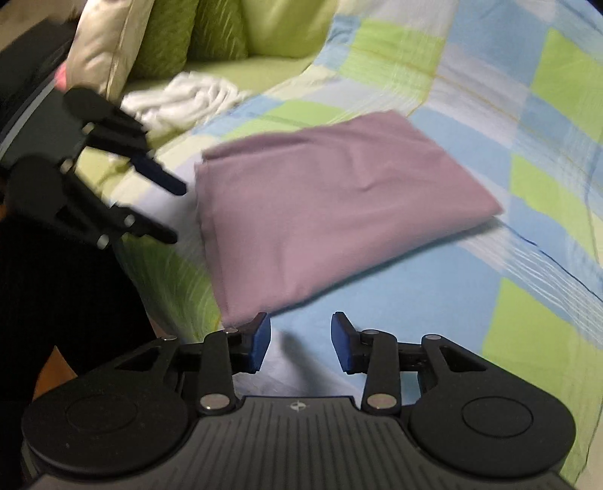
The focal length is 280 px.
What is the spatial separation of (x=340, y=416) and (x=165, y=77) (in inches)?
29.98

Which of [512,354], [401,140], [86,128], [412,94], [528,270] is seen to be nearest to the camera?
[86,128]

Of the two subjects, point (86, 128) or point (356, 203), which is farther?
point (356, 203)

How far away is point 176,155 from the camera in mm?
321

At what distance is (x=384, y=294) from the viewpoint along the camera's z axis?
0.651 ft

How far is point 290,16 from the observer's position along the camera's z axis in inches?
19.81

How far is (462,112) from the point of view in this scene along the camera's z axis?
399 millimetres

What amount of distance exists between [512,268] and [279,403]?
0.256 metres

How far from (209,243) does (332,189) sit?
0.118 m

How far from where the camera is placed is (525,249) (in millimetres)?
225

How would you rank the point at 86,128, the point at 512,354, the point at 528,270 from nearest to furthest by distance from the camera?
the point at 86,128 → the point at 512,354 → the point at 528,270

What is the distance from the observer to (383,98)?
1.363 ft

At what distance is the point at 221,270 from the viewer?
0.218 metres

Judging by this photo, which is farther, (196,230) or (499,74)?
(499,74)

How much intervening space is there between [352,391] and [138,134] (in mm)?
244

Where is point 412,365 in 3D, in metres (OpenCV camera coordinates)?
(0.038, 0.037, 0.085)

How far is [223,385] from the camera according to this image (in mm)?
64

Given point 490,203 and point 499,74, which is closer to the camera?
point 490,203

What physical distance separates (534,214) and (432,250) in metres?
0.188

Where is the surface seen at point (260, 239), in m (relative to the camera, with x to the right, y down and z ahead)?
(-0.030, -0.013, 0.227)

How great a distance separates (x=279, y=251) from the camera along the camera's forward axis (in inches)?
8.64

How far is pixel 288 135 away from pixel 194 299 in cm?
19.8

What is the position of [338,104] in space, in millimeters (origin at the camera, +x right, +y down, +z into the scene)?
(62, -232, 392)
